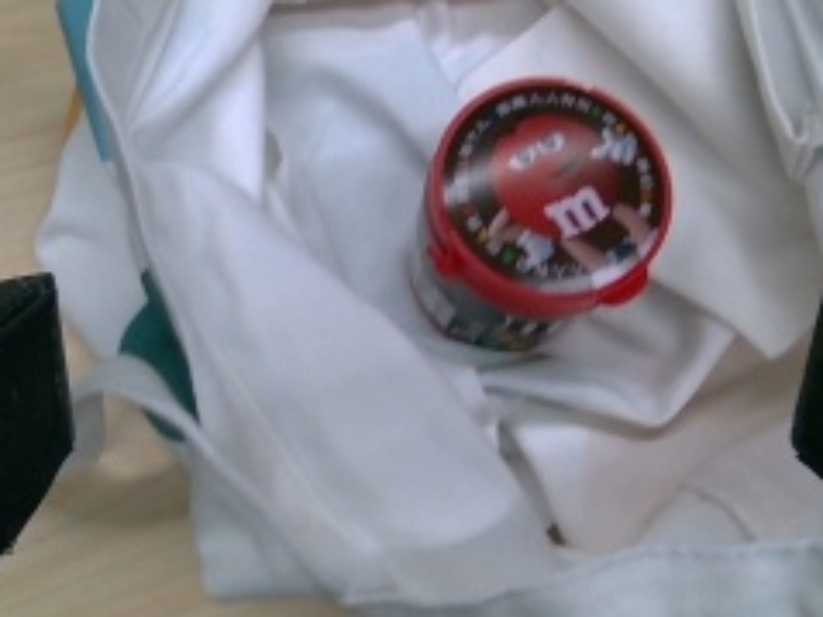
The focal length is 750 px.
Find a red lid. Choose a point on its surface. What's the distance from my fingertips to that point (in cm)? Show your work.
Where the fingertips would meet: pixel (445, 313), depth: about 11.2 cm
Red lid: pixel (549, 198), depth: about 19.3 cm
Ahead = object depth - fingertip depth = 19.3 - 11.2 = 8.1 cm
Right of the fingertips: about 3.4 cm
Down from the fingertips: about -2.8 cm
Total distance = sqrt(ahead^2 + right^2 + down^2) = sqrt(8.1^2 + 3.4^2 + (-2.8)^2) = 9.2 cm
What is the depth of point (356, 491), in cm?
18.2
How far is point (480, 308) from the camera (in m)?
0.20
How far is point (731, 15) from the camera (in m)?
0.26
